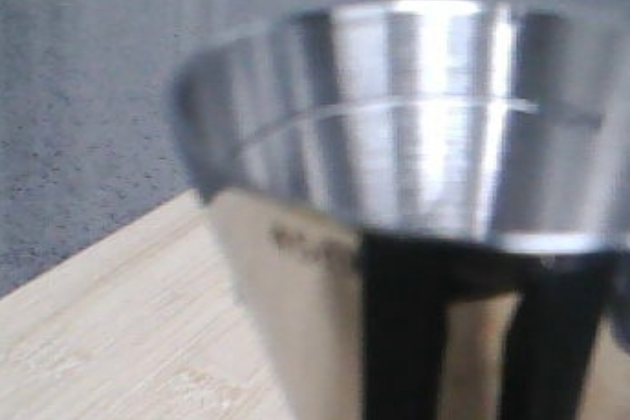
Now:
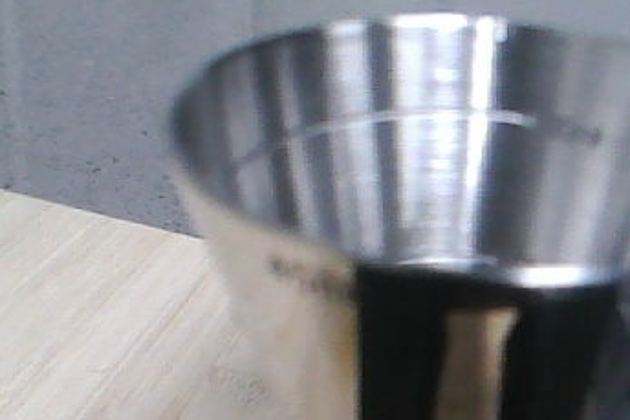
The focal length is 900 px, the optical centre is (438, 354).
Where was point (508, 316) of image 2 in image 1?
moved
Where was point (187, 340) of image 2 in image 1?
hidden
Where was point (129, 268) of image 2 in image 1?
hidden
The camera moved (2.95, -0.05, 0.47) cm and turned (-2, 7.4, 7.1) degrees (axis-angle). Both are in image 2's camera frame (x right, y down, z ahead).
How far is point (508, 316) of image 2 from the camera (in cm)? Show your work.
Match in image 1: it moved, so can't triangulate
Estimated depth ≈ 6.5 cm
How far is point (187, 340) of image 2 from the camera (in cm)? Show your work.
Match in image 1: hidden, so can't triangulate
Estimated depth ≈ 28.0 cm
